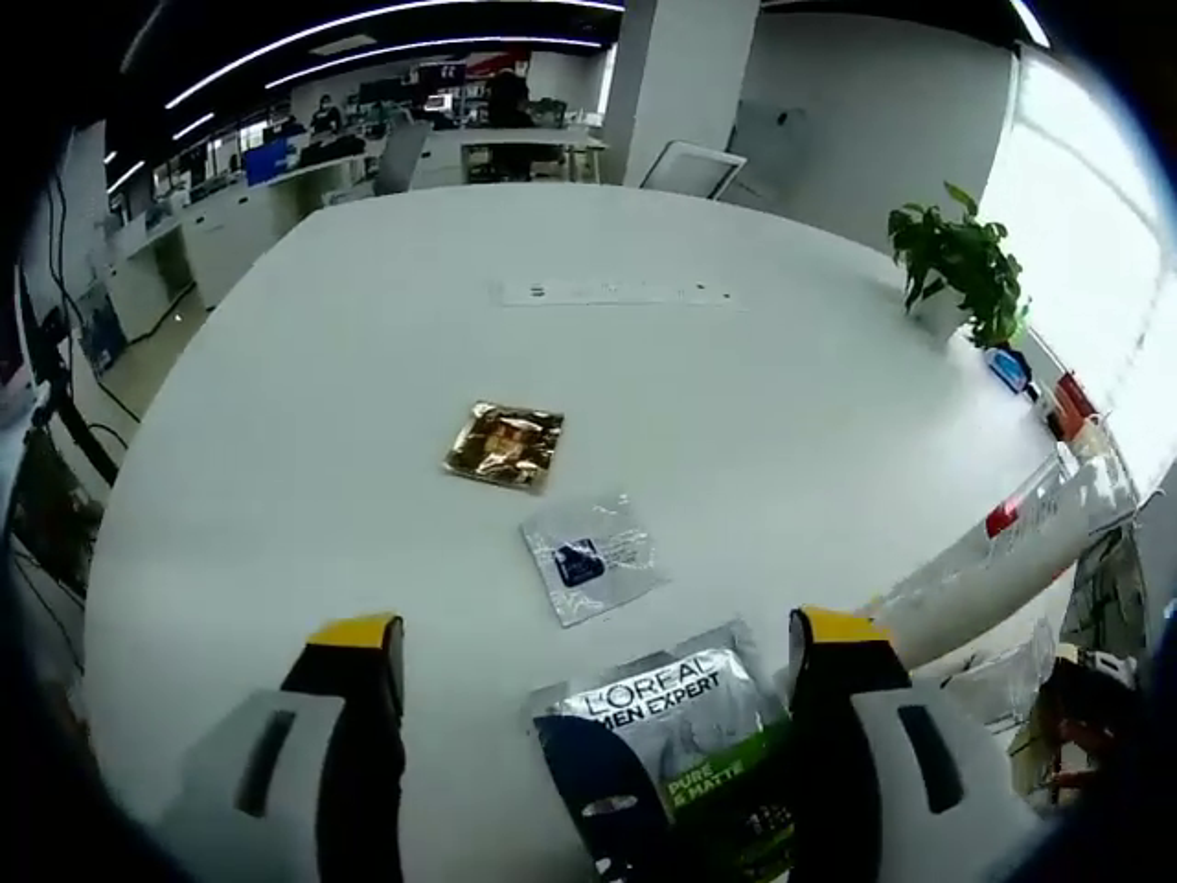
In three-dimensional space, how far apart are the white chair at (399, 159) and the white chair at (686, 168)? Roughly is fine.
53in
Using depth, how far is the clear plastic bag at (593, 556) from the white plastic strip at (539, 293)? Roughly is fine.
11in
